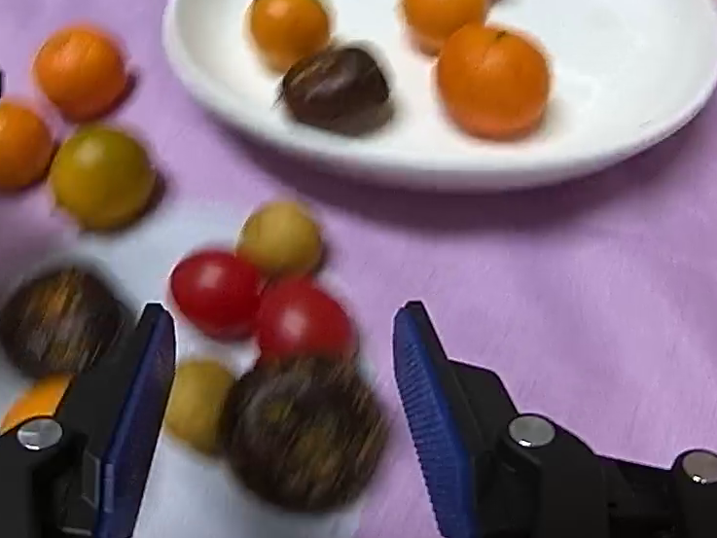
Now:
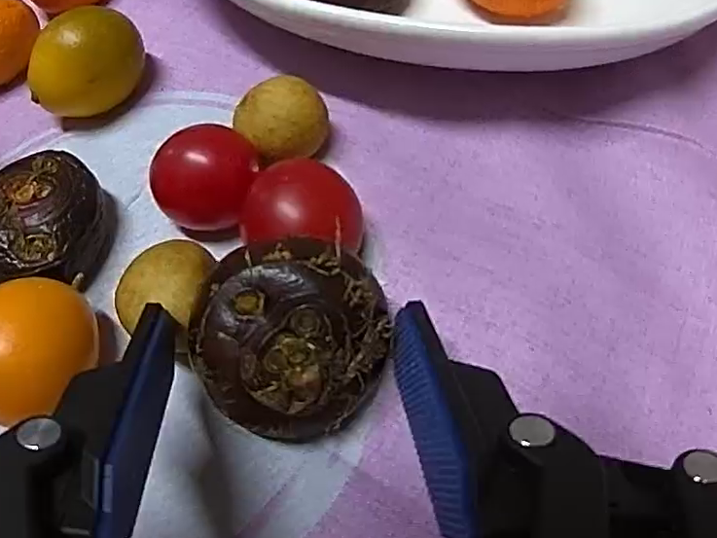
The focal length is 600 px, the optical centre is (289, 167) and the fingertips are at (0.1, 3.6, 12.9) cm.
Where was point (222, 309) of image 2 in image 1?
[249, 417]
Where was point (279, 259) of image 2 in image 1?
[291, 371]
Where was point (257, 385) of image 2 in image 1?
[286, 476]
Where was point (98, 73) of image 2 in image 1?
[114, 189]
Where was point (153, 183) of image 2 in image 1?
[170, 298]
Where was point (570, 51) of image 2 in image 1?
[542, 169]
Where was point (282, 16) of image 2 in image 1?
[280, 143]
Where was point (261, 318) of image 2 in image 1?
[286, 422]
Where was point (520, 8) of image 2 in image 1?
[497, 126]
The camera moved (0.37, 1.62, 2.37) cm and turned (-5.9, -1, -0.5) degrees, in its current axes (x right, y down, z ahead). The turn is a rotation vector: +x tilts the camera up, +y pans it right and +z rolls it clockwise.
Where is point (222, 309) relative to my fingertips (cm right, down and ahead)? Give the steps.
Same point in image 1: (249, 417)
Lens distortion: too large to triangulate
Depth by eye ≈ 11.4 cm
Right of the camera = (x − centre x) × depth / focal length = (222 − 289) × 11.4 / 600 = -1.3 cm
Down from the camera = (y − centre y) × depth / focal length = (309 − 167) × 11.4 / 600 = 2.7 cm
Offset = (right, down, depth) − fingertips = (-1.3, 2.7, 11.4) − (0.1, 3.6, 12.9) = (-1.4, -0.9, -1.5) cm
Is that point where the fingertips would close? maybe
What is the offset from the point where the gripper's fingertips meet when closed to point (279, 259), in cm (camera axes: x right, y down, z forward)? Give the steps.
Same point in image 1: (291, 371)
Lens distortion: too large to triangulate
Depth by eye ≈ 11.6 cm
Right of the camera = (x − centre x) × depth / focal length = (279 − 289) × 11.6 / 600 = -0.2 cm
Down from the camera = (y − centre y) × depth / focal length = (259 − 167) × 11.6 / 600 = 1.8 cm
Offset = (right, down, depth) − fingertips = (-0.2, 1.8, 11.6) − (0.1, 3.6, 12.9) = (-0.3, -1.8, -1.3) cm
Is that point where the fingertips would close? no
